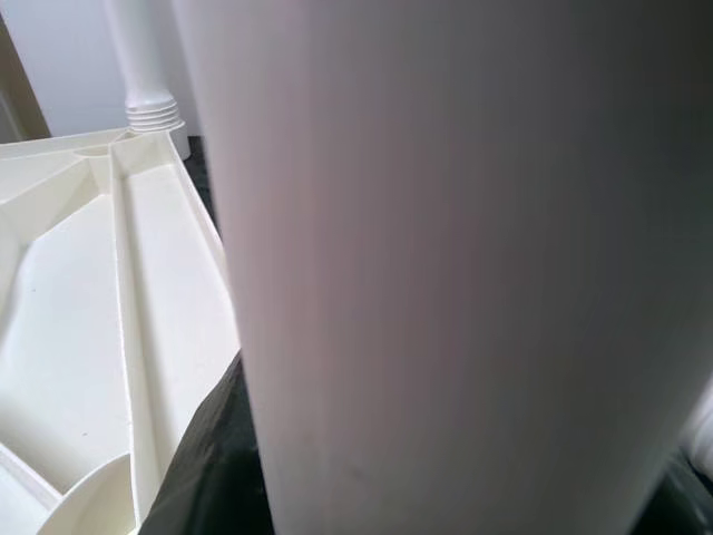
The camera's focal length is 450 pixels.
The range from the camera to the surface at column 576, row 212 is 5 centimeters.
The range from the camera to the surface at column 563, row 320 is 5 centimeters.
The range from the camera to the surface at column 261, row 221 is 6 centimeters.
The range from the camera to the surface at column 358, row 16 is 5 centimeters.
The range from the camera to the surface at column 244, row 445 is 6 centimeters.
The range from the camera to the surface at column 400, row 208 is 5 centimeters.
